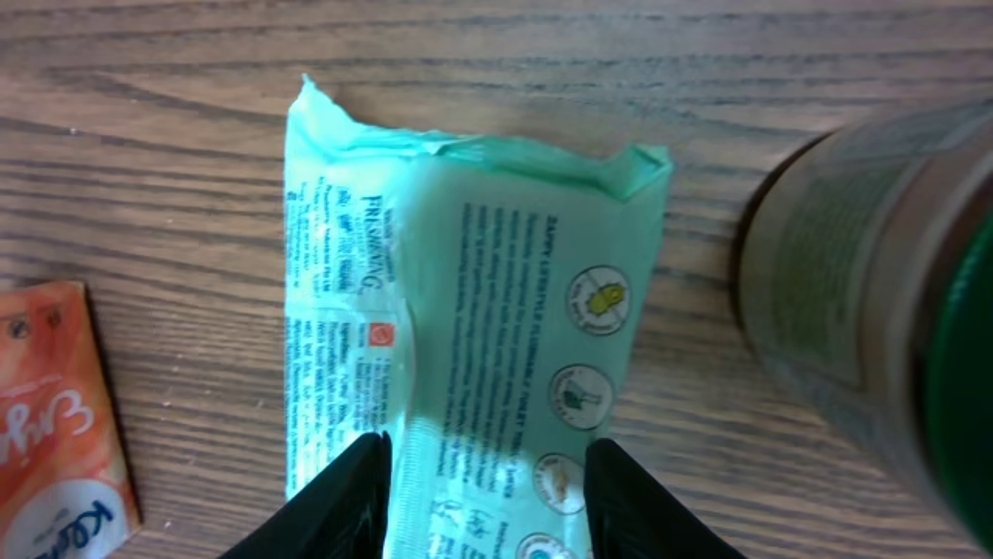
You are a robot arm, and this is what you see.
Is less or more of the green-lidded jar at column 866, row 270 found on the photo's right half than on its left half?
More
Suppose two grippers wait at opposite side edges of the image. Which one, right or left, has the longer reach to the snack bag at column 67, row 496?
Right
